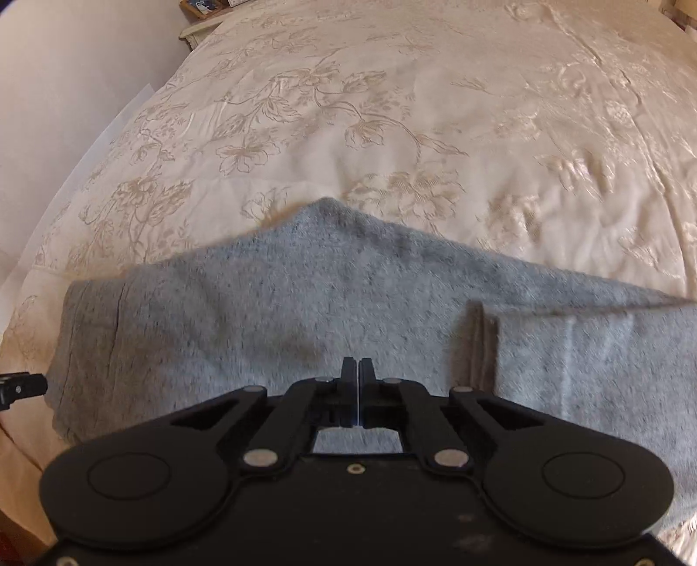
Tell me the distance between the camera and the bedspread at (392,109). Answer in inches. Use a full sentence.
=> The depth of the bedspread at (392,109) is 12.3 in.
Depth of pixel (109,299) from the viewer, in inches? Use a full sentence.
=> In camera coordinates, pixel (109,299) has a depth of 9.0 in.
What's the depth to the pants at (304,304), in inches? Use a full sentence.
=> By my estimate, the pants at (304,304) are 8.7 in from the camera.
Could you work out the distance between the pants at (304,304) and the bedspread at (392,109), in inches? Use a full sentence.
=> The straight-line distance between the pants at (304,304) and the bedspread at (392,109) is 9.3 in.
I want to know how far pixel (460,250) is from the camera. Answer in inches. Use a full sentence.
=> The camera sees pixel (460,250) at a depth of 8.5 in.
